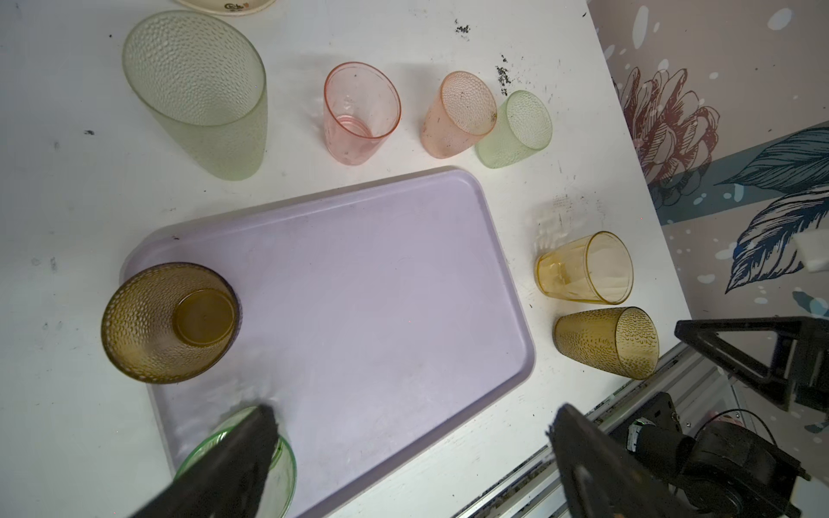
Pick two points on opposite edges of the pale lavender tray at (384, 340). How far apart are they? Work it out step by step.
True span: about 39.1 cm
Edges: (152, 395), (518, 302)
Span in pixels = sqrt((518 - 152)^2 + (395 - 302)^2) = 378 px
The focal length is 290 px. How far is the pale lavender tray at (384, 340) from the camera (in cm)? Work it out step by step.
Distance = focal length * true span / span in pixels = 290 * 39.1 / 378 = 30.0 cm
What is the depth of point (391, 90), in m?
0.290
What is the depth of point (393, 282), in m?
0.334
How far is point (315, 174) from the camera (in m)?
0.324
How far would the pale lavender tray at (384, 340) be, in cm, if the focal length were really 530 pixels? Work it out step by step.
Distance = focal length * true span / span in pixels = 530 * 39.1 / 378 = 54.8 cm
